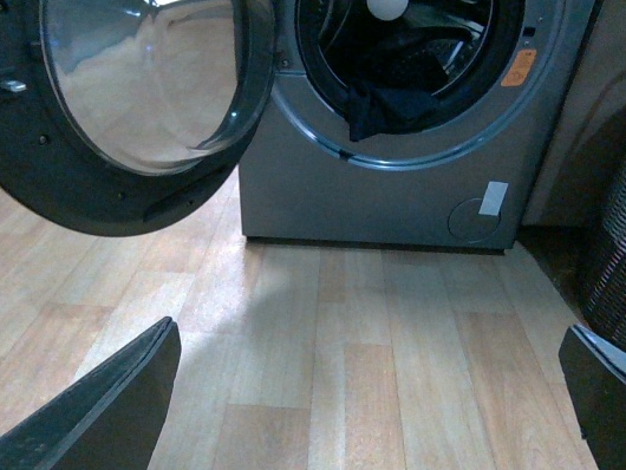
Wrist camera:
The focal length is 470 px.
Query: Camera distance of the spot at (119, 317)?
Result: 0.871m
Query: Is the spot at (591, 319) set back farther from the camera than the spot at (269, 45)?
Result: yes
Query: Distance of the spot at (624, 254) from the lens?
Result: 0.854m
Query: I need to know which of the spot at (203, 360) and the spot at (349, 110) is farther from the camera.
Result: the spot at (349, 110)
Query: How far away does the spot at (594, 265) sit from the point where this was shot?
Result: 0.950m
